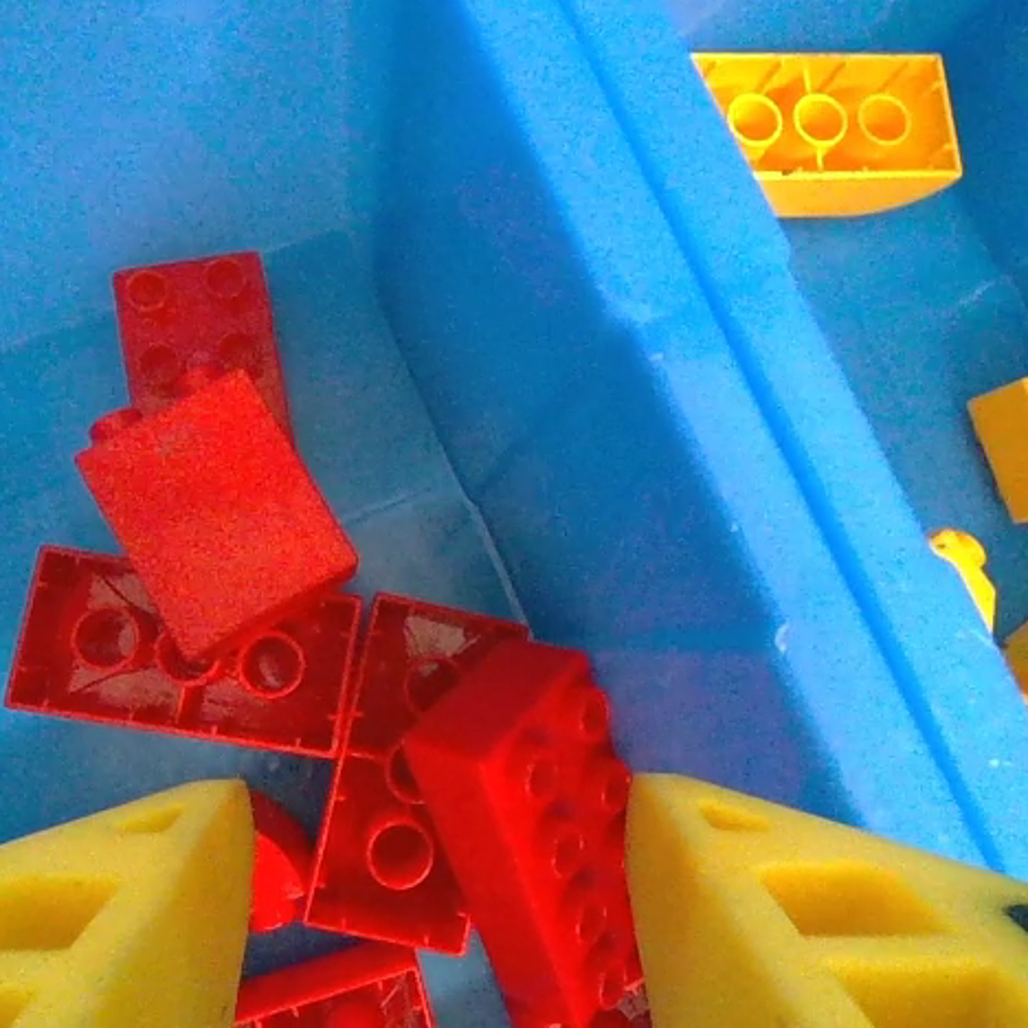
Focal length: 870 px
**Question:** If pixel rows were numbered from the bottom of the photo upward, which of the red oblong lego at (523, 776) or the red square plastic brick at (229, 534) would sit on a lower-numbered row?
**Answer:** the red oblong lego

**Question:** Which of the red square plastic brick at (229, 534) or the red oblong lego at (523, 776) has the larger y coordinate if y increases upward in the image?
**Answer:** the red square plastic brick

**Question:** To move the view from the red oblong lego at (523, 776) over to the red square plastic brick at (229, 534), should the frame pan right or left?
**Answer:** left

